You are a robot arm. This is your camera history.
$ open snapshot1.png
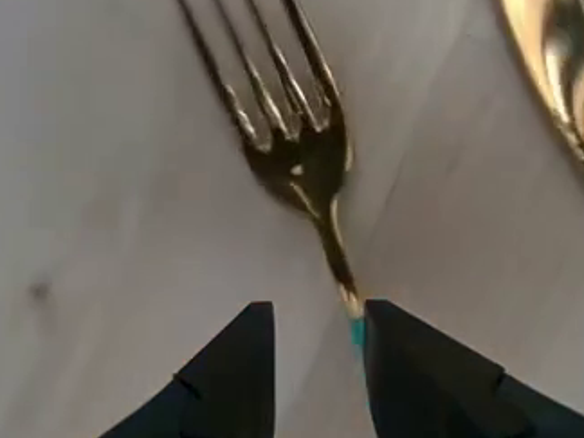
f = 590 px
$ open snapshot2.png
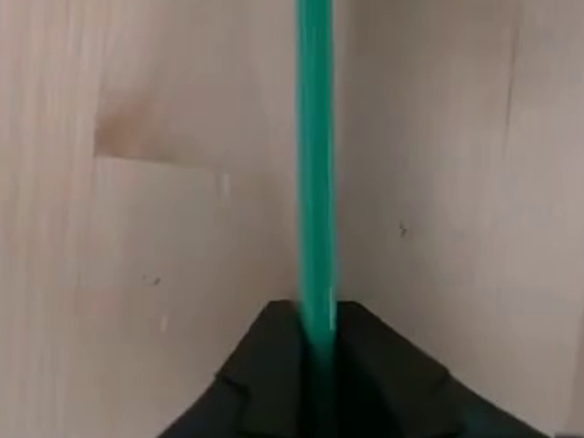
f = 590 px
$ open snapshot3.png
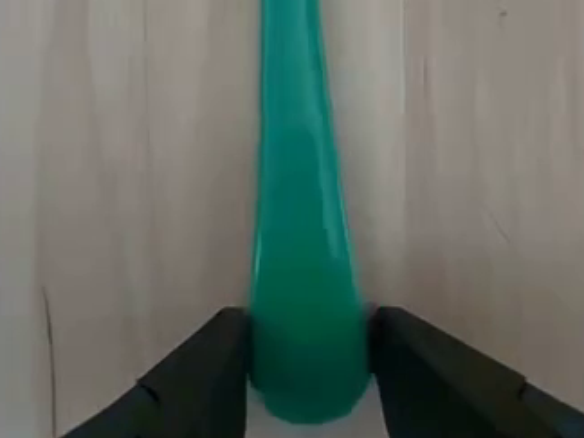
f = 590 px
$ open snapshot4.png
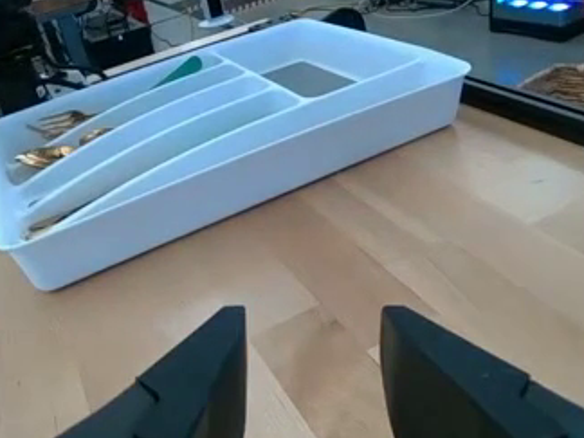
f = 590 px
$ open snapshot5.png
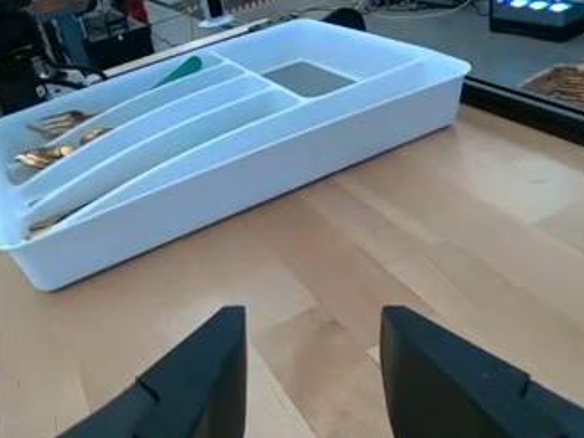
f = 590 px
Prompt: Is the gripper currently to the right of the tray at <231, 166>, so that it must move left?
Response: Yes.

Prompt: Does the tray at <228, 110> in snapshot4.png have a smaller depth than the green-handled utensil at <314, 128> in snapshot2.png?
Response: No.

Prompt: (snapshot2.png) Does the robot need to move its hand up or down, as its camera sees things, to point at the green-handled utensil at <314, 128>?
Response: Up.

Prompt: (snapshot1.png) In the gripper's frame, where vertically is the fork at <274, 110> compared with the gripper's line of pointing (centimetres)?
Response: 3.7 cm up.

